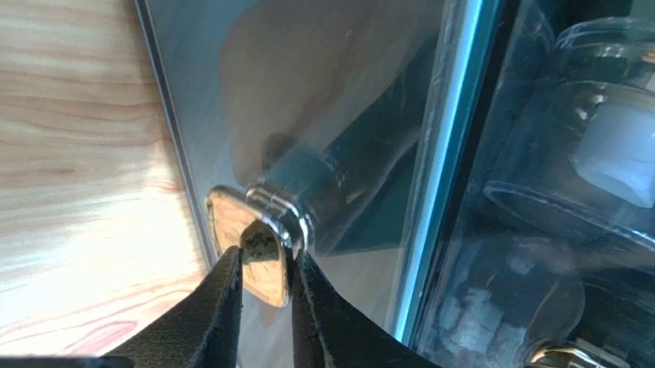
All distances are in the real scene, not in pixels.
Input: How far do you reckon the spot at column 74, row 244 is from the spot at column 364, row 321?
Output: 3.5 in
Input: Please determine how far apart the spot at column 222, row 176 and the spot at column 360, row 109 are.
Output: 2.3 in
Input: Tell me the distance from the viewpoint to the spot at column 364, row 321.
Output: 3.9 in
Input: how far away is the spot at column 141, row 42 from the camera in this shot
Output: 5.4 in
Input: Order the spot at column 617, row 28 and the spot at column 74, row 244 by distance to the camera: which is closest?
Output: the spot at column 617, row 28
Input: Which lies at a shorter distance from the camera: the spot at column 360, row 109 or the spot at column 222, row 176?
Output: the spot at column 360, row 109
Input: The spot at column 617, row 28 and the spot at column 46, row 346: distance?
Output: 6.4 in
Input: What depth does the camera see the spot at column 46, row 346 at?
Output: 6.0 in
